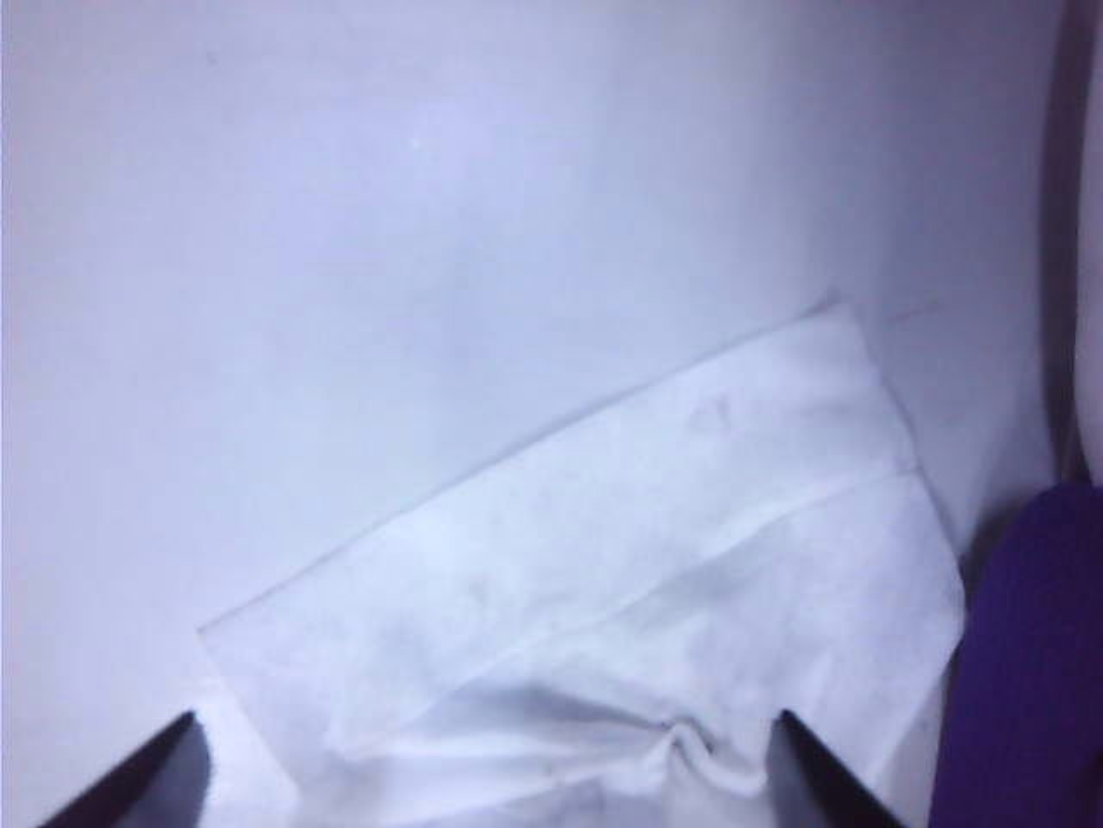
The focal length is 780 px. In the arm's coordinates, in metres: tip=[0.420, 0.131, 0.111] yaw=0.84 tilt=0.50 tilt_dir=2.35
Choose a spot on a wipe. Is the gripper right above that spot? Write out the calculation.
Wipe: at (592, 621)
Spot straight below the gripper: (514, 560)
Gap right in the picture ≈ 0.017 m
Gap up in the picture ≈ -0.013 m
Picture right, in the arm's axes = (cos(yaw), sin(yaw)) = (cos(0.84), sin(0.84)) = (0.667, 0.745)
Picture up, in the arm's axes = (-sin(yaw), cos(yaw)) = (-0.745, 0.667)
Move = gap right * picture right + gap up * picture up = 0.017 * (0.667, 0.745) + (-0.013) * (-0.745, 0.667) = (0.021, 0.004) m
Goal = tip + move = (0.420, 0.131) + (0.021, 0.004) = (0.441, 0.135) m
Distance to move = sqrt(0.021^2 + 0.004^2) = 0.021 m
Lined up (within 0.02 m)? 0.021 >= 0.02, so no
